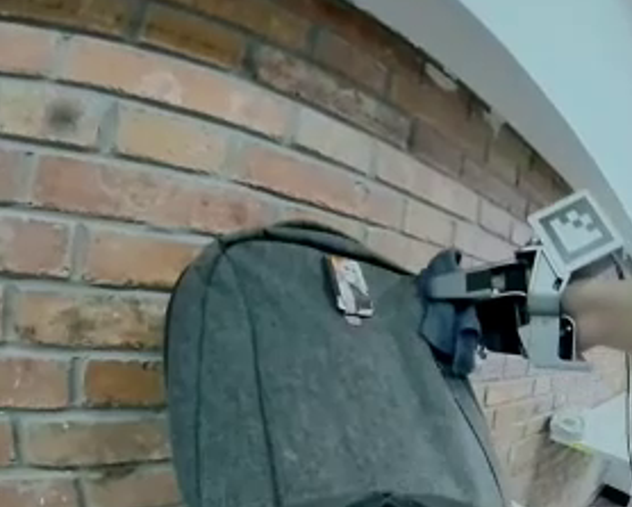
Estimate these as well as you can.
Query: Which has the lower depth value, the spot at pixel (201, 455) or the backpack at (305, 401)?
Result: The spot at pixel (201, 455) is closer.
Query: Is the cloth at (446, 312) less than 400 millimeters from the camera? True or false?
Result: True.
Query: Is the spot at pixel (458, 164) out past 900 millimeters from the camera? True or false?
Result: False.
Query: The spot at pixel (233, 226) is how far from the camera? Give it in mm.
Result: 367 millimeters or so.
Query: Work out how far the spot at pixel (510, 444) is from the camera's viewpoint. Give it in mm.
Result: 659 millimeters from the camera.
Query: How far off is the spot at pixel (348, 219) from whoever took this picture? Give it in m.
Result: Estimated at 0.440 meters.
